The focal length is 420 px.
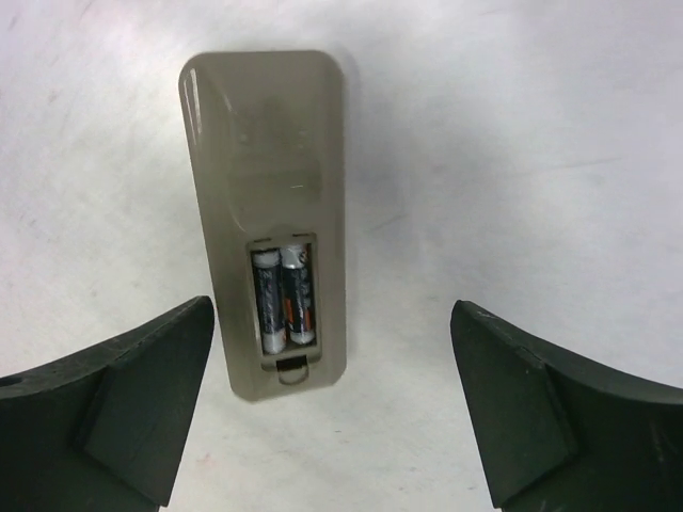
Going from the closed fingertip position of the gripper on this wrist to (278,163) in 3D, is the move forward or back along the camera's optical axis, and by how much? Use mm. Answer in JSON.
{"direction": "back", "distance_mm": 22}

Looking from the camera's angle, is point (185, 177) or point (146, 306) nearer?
point (185, 177)

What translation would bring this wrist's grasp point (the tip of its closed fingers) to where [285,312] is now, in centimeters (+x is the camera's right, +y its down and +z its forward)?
(-1.7, 0.2, 0.4)

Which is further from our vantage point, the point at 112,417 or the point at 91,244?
the point at 91,244

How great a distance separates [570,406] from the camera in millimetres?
73

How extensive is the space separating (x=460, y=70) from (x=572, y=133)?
1.82 inches

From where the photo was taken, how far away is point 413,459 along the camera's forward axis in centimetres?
22.5

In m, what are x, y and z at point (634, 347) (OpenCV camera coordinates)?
(0.133, 0.042, 0.188)

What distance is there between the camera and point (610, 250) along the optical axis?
0.543 feet

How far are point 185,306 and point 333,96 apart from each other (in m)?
0.08

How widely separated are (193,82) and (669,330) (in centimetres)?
21.3

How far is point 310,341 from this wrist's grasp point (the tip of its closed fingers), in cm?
1.9

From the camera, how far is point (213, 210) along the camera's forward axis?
0.426 ft

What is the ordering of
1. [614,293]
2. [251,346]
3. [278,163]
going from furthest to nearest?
[614,293] → [251,346] → [278,163]

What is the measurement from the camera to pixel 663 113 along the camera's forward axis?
141 mm

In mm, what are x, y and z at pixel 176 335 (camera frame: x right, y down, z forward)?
(-45, 22, 115)

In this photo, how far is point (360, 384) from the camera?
20.0cm

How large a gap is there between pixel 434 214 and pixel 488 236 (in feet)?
0.08

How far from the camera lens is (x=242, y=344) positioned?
0.15 meters

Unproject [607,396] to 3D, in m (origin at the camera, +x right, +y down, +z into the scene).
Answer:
(0.041, 0.022, 0.063)

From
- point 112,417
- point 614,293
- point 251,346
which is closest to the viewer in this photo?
point 112,417

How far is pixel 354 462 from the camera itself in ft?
0.74

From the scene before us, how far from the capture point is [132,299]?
0.592 feet

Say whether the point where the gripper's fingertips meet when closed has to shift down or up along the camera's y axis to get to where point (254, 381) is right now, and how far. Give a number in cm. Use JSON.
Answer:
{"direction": "down", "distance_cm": 2.9}

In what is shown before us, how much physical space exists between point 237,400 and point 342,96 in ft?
0.50

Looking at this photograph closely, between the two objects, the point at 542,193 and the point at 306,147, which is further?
the point at 542,193

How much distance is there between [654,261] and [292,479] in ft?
0.68
